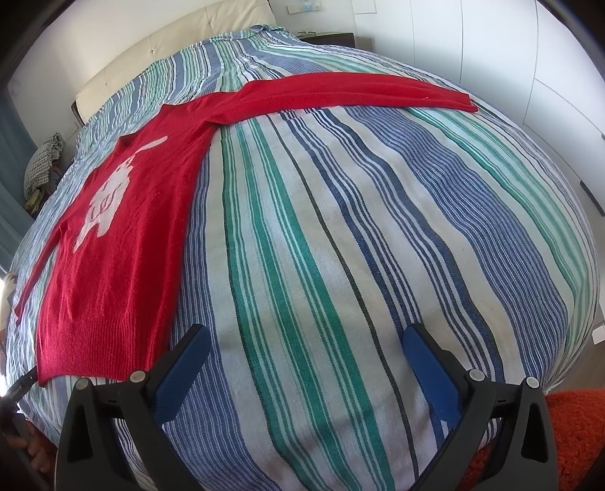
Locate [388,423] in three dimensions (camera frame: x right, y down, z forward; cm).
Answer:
(3.6, 7.2, 7.9)

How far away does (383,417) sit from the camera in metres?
0.08

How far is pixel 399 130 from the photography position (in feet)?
0.56

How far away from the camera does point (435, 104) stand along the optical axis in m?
0.18

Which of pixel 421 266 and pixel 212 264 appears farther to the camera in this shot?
pixel 212 264

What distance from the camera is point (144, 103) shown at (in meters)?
0.81

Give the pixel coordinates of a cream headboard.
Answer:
(170, 49)

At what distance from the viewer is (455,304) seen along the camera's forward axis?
9.5 cm

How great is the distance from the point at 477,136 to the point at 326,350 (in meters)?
0.22

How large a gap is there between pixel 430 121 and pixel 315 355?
8.77 inches

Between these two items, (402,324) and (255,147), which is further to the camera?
(255,147)

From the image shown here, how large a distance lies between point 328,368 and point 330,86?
0.967 ft

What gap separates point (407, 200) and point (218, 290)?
125 millimetres

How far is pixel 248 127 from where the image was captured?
9.09 inches

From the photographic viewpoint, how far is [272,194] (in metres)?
0.16

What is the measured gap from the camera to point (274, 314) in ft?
0.38

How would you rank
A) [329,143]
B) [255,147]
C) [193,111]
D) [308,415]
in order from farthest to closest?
[193,111], [255,147], [329,143], [308,415]

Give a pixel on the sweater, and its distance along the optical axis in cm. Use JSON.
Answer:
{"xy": [113, 246], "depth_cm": 16.7}

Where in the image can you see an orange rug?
(574, 434)

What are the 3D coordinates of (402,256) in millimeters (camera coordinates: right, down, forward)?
(50, -1, 114)
